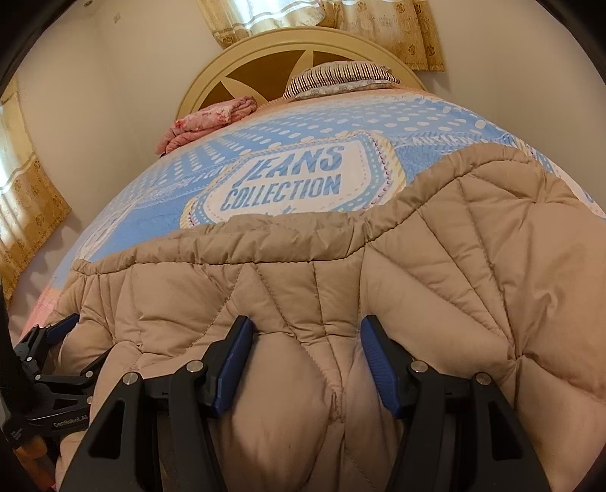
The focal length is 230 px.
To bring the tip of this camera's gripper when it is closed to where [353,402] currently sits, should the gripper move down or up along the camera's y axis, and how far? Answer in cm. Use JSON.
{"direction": "down", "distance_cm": 2.1}

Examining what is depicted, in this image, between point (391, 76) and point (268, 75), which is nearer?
point (391, 76)

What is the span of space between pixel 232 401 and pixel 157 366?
48 mm

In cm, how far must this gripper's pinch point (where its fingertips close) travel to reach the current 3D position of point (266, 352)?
3.8

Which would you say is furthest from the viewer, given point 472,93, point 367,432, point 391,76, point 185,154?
point 472,93

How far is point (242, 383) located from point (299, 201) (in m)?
0.218

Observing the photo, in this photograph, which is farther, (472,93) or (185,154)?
(472,93)

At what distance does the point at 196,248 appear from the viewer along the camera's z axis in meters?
0.124

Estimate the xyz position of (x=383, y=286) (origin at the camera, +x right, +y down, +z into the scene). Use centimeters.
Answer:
(3.8, 1.3, 10.9)

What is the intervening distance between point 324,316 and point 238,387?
54mm

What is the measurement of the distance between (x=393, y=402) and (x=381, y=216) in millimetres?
99

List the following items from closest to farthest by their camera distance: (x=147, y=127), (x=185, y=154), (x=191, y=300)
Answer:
(x=191, y=300)
(x=185, y=154)
(x=147, y=127)

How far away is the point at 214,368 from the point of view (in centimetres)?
7.0

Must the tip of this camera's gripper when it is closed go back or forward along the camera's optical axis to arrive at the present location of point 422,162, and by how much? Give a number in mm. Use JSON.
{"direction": "forward", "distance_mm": 120}

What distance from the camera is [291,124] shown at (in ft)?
1.877

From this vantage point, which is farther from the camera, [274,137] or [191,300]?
[274,137]

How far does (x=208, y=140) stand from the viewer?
81.5 centimetres

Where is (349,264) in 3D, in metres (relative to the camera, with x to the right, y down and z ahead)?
(0.023, 0.002, 0.119)

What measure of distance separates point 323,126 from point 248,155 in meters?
0.186

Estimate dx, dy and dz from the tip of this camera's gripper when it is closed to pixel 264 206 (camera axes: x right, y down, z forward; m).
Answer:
(-0.051, -0.102, 0.145)

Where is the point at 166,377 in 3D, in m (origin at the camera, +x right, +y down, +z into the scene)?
(-0.050, 0.042, 0.065)

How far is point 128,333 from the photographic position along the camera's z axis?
0.106 m

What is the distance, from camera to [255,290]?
0.375 feet

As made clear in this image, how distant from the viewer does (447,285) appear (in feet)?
0.322

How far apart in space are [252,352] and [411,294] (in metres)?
0.077

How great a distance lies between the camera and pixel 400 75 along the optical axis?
1.019 meters

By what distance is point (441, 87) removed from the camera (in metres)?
1.061
